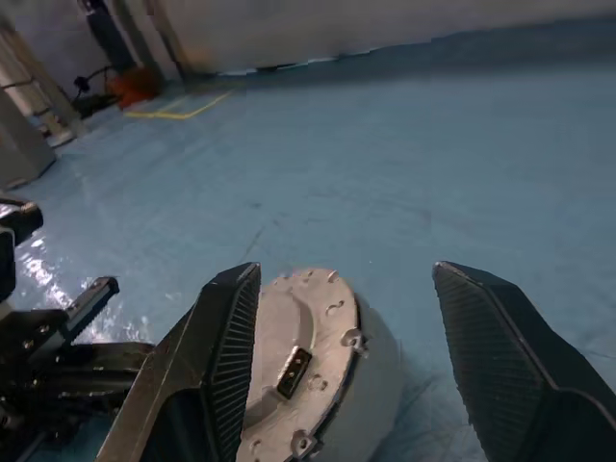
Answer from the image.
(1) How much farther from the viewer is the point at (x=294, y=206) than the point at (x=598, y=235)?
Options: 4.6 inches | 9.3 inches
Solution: 4.6 inches
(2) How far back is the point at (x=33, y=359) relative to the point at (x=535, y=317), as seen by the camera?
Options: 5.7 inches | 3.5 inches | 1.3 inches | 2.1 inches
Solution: 3.5 inches
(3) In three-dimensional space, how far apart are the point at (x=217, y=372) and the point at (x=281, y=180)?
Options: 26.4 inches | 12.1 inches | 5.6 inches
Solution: 12.1 inches
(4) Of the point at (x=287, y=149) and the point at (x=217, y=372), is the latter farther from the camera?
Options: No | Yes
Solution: No
